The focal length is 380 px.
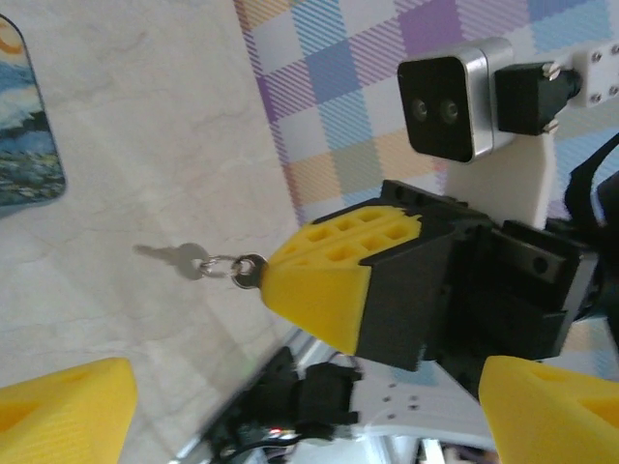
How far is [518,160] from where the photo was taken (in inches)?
5.75

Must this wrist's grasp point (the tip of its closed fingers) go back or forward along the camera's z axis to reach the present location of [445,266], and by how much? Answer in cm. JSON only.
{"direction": "forward", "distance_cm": 4.4}

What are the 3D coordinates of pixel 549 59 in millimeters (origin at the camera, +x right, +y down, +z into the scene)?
(84, -59, 129)

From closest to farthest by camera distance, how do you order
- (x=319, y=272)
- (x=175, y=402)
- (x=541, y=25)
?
(x=319, y=272)
(x=175, y=402)
(x=541, y=25)

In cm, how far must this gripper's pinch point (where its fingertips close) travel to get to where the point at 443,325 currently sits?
8.3

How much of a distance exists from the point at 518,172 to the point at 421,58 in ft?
0.194

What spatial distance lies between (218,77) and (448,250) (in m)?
0.539

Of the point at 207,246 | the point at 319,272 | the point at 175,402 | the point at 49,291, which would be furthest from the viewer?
the point at 207,246

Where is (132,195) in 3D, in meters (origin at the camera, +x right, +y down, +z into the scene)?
(-0.184, -0.040, 0.406)

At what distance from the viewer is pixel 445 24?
590 mm

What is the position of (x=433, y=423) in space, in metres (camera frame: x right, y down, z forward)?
(0.139, 0.204, 0.403)

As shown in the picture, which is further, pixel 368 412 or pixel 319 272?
pixel 368 412

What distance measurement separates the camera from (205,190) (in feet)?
1.668

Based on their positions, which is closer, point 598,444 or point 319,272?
point 598,444

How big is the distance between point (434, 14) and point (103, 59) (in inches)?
19.23

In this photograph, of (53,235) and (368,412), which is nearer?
(53,235)

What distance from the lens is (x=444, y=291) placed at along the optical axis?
147mm

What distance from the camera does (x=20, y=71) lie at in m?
0.255

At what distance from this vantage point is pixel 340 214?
166mm

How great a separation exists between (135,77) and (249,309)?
33.0 centimetres

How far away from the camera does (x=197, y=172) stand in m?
0.501

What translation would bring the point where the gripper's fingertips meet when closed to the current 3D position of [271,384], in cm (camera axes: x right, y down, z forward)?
(-4.4, 16.4, 40.6)

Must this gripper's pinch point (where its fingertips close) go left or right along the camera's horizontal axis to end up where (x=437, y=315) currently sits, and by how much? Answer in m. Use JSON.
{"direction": "right", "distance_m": 0.052}

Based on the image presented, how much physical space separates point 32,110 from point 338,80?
52.8 cm

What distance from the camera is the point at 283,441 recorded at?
460mm

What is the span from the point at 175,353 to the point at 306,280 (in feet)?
1.114

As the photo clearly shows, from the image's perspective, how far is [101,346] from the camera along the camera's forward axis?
34.5 centimetres
